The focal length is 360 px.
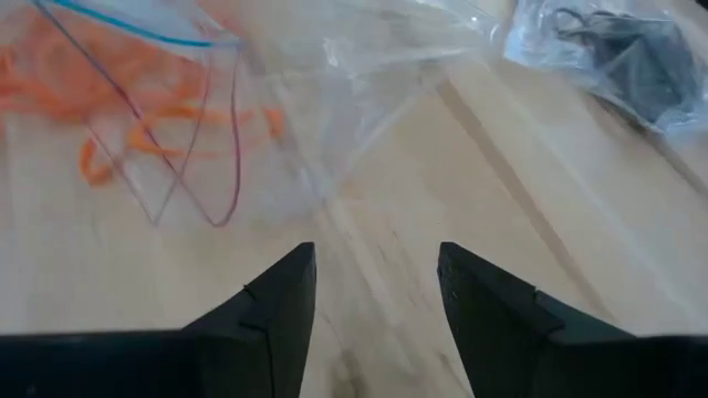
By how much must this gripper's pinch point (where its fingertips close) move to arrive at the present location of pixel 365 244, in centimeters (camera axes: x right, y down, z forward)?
(-0.5, 0.4, 5.8)

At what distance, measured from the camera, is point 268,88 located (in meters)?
0.203

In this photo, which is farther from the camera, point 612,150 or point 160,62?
point 612,150

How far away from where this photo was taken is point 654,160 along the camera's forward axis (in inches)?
8.89

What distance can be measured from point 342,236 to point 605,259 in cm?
13.9

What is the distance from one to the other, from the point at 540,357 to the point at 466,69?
8.44 inches

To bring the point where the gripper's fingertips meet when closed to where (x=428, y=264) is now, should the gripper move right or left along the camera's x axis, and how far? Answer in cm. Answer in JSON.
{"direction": "right", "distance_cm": 2.5}

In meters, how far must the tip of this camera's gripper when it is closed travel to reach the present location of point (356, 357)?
0.058

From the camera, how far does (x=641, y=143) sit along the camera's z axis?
0.232 m

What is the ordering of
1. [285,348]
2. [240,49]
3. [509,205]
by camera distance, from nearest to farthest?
[285,348] → [509,205] → [240,49]

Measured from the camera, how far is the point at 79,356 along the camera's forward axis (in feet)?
0.113

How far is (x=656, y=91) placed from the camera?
213 millimetres

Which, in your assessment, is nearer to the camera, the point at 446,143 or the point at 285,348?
the point at 285,348

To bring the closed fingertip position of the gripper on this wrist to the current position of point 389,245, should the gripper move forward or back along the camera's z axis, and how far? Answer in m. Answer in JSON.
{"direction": "forward", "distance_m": 0.060}

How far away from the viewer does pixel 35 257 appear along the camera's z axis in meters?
0.142

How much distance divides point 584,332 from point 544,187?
161 mm

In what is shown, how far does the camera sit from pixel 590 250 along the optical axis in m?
0.187

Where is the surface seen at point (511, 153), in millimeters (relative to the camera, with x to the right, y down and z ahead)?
(93, -26, 209)

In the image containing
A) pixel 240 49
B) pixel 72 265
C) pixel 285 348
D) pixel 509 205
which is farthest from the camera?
pixel 240 49

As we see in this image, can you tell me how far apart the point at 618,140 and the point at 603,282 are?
0.344ft

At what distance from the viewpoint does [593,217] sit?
7.76 inches

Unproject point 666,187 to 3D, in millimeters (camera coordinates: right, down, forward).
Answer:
(192, -6, 217)

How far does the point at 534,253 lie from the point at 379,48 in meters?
0.156

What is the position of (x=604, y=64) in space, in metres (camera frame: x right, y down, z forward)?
(0.158, -0.083, 0.223)

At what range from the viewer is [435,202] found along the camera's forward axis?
0.606 ft

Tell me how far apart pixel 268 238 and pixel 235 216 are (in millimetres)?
19
